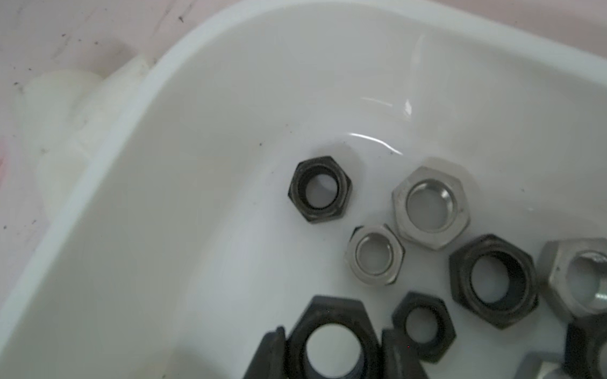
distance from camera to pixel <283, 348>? It's roughly 9.1 centimetres from the lens.
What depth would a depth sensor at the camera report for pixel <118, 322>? About 12.3 centimetres from the camera.
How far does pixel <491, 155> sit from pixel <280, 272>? About 8.5 centimetres apart.
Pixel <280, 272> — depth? Estimated at 13.7 centimetres.
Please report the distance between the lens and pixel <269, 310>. Approximately 13.5 centimetres.
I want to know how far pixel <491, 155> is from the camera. Estimated at 12.2 centimetres.
